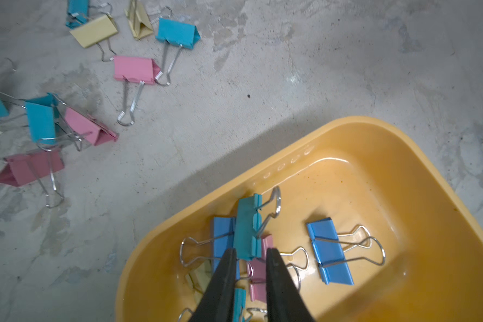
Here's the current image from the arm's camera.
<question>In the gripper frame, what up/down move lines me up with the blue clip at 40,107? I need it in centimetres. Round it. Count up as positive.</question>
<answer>4</answer>
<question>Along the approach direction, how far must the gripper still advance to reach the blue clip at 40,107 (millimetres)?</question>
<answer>132</answer>
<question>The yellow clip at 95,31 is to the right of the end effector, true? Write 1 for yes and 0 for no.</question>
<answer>0</answer>
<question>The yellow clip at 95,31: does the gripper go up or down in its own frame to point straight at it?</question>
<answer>up</answer>
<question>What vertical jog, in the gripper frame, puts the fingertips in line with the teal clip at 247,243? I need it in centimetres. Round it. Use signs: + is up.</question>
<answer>-4</answer>
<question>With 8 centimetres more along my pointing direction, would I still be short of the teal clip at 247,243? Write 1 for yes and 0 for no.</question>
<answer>0</answer>
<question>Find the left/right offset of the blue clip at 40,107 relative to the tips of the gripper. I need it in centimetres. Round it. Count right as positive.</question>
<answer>-22</answer>
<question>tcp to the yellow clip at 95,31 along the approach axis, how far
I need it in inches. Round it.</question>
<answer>9</answer>
